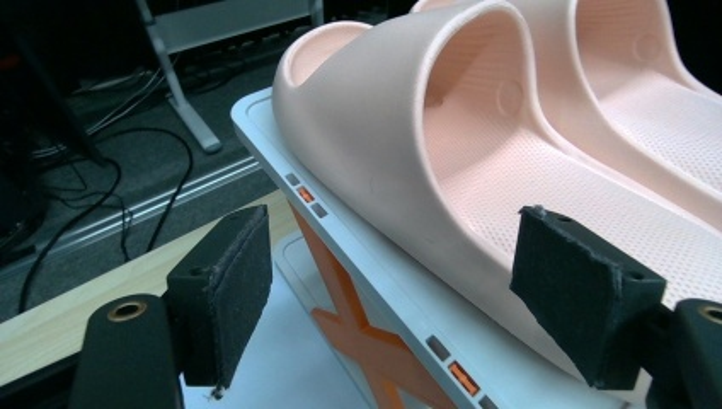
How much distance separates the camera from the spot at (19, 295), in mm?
1069mm

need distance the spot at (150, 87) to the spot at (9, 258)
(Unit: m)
0.916m

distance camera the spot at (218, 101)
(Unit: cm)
171.5cm

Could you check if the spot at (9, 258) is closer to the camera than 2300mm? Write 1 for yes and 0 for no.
1

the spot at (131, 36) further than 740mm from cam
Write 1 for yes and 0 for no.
1

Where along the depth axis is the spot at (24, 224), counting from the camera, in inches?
46.7in

